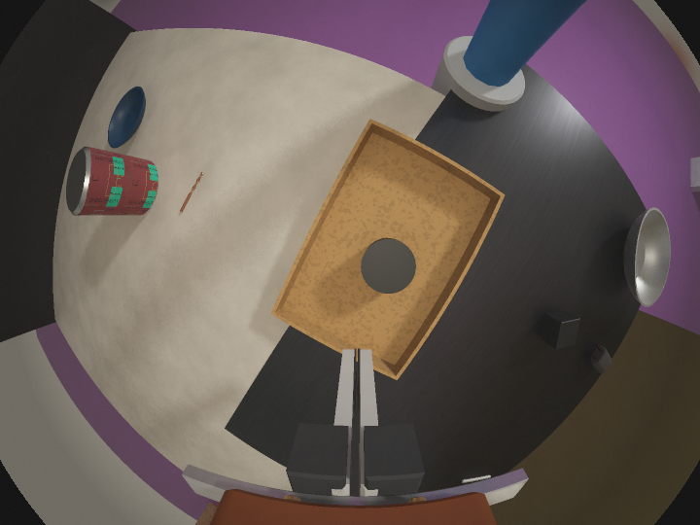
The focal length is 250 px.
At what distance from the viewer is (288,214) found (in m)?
0.225

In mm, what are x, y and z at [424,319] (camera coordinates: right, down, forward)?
(69, 52, 220)

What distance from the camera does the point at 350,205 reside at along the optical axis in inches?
8.44

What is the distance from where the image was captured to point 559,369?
0.695 feet

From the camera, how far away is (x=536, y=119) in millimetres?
182

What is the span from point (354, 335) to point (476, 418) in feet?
0.616

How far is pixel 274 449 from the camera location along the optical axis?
26.9 centimetres

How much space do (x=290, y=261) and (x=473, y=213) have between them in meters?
0.175

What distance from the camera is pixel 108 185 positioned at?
0.528 feet

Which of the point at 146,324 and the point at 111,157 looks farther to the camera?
the point at 146,324

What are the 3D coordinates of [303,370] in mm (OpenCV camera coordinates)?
(-49, 114, 244)

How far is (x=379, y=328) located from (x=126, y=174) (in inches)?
12.41

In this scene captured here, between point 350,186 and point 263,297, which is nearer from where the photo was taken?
point 350,186

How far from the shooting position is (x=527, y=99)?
0.180 metres

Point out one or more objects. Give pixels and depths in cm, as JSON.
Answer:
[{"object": "bowl", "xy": [630, 257], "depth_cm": 15.5}, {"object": "tray", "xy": [368, 211], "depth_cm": 21.3}, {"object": "cap", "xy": [388, 265], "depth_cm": 18.9}, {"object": "can", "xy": [110, 184], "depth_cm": 16.3}]

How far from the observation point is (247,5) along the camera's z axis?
32.37 inches

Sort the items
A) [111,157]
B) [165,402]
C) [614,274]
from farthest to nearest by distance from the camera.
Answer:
[165,402] → [614,274] → [111,157]

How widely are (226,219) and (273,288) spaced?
8.8 cm
